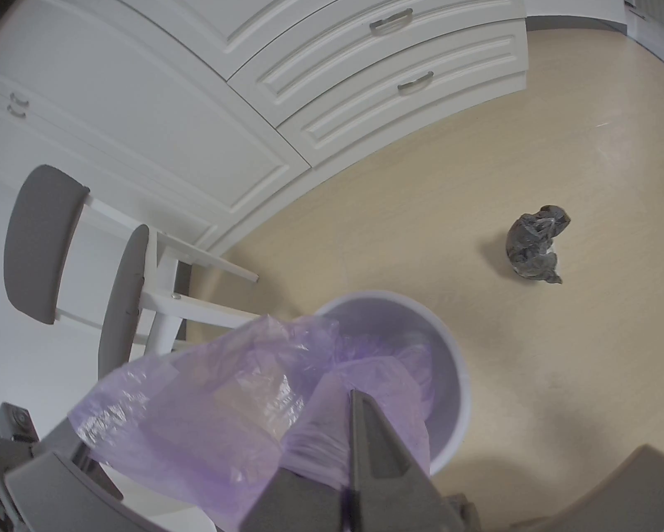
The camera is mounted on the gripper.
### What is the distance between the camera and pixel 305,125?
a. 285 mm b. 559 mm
b

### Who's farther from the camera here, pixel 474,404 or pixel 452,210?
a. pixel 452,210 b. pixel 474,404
a

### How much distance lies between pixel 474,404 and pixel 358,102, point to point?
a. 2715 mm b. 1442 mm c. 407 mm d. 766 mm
d

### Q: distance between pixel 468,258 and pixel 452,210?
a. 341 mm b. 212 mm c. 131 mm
c

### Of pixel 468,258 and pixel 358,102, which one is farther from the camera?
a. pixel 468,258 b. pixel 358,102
b

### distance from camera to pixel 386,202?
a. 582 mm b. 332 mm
a

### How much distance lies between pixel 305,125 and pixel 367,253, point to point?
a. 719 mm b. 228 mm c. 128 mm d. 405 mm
d

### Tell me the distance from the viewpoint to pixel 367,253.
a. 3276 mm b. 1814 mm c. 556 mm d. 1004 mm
c

